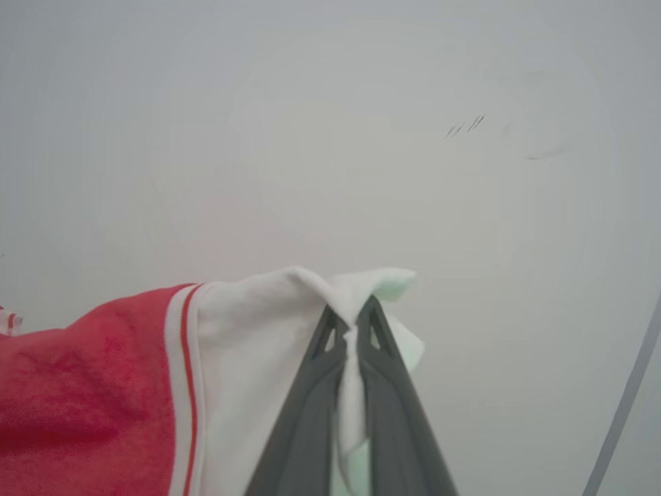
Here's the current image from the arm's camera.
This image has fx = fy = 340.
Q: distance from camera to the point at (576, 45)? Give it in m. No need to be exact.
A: 0.30 metres
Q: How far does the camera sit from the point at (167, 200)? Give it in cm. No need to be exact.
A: 34 centimetres
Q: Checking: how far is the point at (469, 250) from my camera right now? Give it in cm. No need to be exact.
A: 33 centimetres
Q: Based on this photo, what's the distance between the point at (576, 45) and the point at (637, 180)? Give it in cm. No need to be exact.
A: 14 centimetres
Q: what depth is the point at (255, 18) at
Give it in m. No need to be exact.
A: 0.32 metres
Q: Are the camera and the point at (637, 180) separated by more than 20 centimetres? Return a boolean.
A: true
